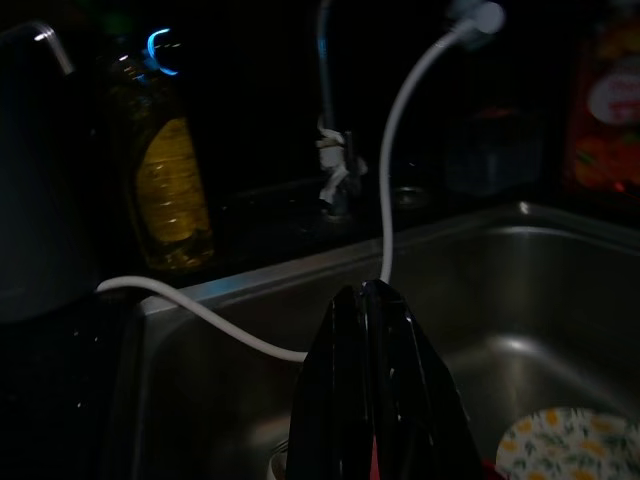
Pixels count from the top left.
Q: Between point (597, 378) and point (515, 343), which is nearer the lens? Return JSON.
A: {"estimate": "point (597, 378)"}
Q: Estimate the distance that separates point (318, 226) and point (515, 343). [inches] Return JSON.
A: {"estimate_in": 12.9}
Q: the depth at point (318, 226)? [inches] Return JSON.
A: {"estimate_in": 20.6}
